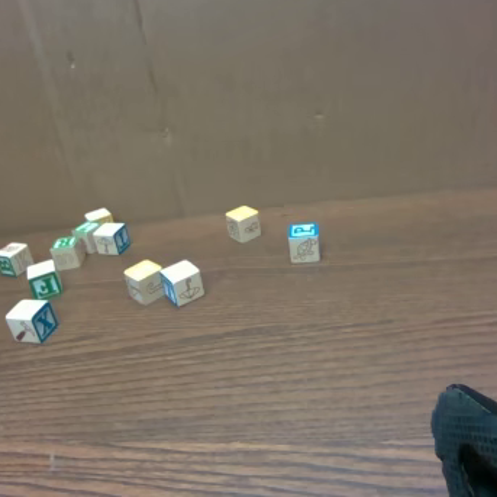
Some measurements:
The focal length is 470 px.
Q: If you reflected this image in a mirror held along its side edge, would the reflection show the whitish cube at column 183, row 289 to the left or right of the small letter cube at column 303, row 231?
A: Right
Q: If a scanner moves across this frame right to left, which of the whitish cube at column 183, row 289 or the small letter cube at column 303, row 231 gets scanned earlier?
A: The small letter cube
